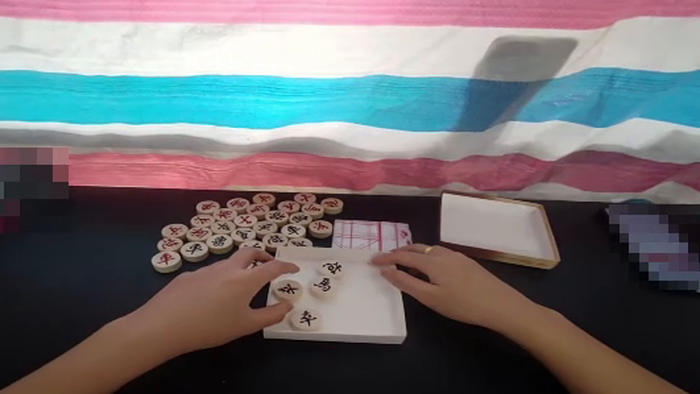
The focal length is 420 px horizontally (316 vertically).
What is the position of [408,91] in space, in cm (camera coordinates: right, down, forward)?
(5.3, -12.9, 40.2)

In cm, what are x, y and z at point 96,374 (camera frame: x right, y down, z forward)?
(-15.4, 14.3, 23.5)

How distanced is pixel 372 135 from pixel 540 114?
0.588ft

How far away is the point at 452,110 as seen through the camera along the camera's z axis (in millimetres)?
417

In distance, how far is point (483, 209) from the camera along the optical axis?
538mm

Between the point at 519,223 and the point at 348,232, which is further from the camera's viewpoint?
the point at 519,223

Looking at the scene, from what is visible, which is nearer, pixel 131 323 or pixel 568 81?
pixel 131 323

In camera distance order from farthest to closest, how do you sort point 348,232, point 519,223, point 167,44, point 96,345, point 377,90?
point 519,223 → point 348,232 → point 377,90 → point 167,44 → point 96,345

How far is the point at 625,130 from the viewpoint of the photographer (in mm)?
494

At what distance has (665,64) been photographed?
0.426 metres

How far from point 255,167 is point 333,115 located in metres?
0.143

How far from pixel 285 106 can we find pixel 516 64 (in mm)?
209

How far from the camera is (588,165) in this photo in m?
0.551

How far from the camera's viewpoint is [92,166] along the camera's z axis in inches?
19.20

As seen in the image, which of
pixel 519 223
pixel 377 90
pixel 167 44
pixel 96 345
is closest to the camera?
pixel 96 345

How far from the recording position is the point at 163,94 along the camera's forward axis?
39.2cm

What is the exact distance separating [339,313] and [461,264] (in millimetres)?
120

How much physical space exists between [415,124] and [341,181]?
13.7 centimetres

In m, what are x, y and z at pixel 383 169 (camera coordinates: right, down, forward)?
(0.039, -0.043, 0.512)

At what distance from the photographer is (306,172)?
513mm

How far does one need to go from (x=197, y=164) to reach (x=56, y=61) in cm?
18.6

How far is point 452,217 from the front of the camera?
1.708 ft

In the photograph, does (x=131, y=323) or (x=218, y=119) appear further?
(x=218, y=119)
